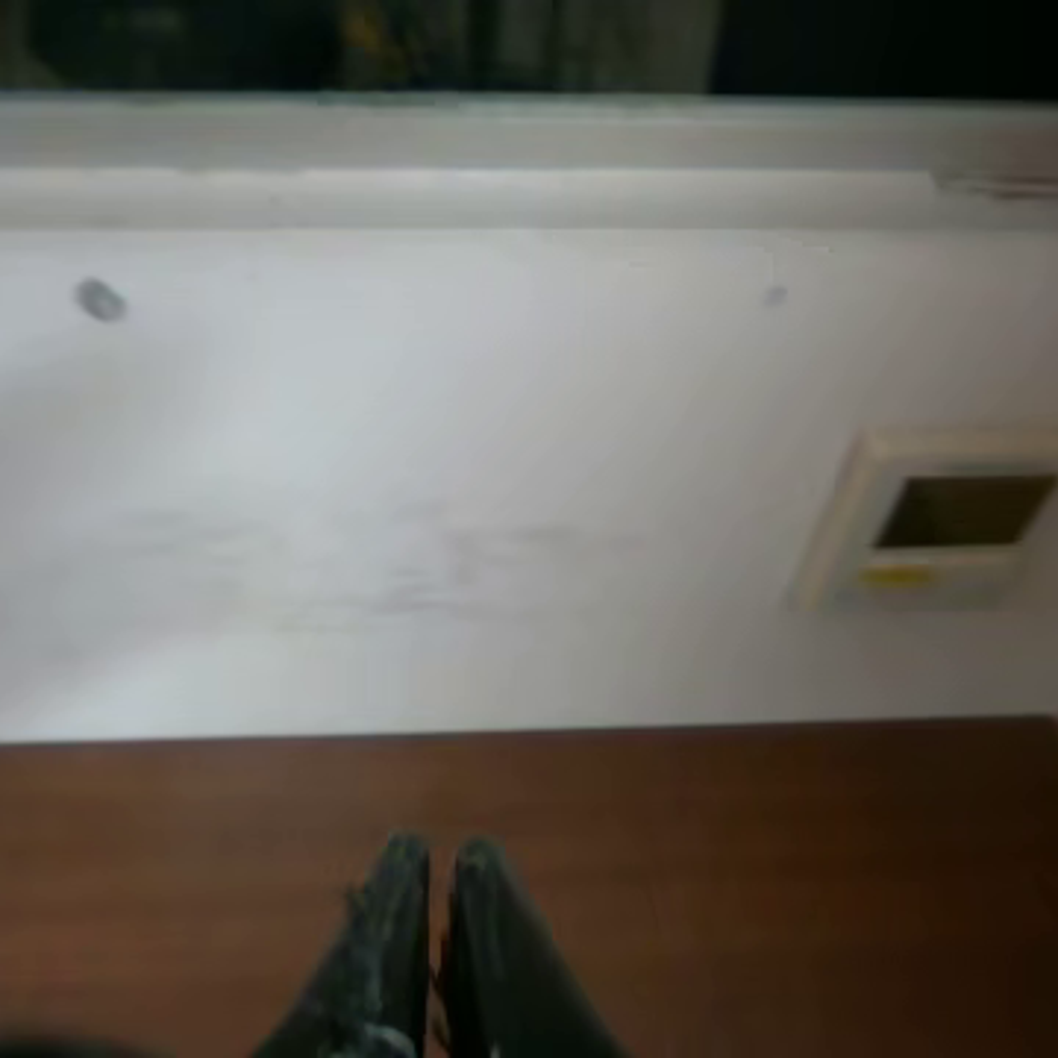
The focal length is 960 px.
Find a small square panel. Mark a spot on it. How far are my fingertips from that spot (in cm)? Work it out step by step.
Where the fingertips would meet: at (448, 877), depth ≈ 9.5 cm
Small square panel: at (959, 512), depth ≈ 48.1 cm
Forward = object depth - fingertip depth = 48.1 - 9.5 = 38.6 cm
Right of the fingertips ≈ 25.8 cm
Down from the fingertips ≈ -4.2 cm
Distance = sqrt(forward^2 + right^2 + down^2) = sqrt(38.6^2 + 25.8^2 + (-4.2)^2) = 46.6 cm
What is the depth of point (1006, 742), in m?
0.641
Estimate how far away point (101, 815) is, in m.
0.583
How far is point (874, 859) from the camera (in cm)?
58.0
